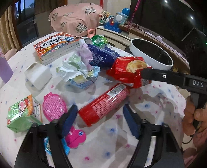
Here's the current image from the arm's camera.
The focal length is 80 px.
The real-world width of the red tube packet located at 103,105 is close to 2.8 centimeters.
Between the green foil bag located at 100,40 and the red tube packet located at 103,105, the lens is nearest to the red tube packet.
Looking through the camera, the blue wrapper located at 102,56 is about 15.1 centimeters away.
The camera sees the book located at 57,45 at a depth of 21.2 centimeters.
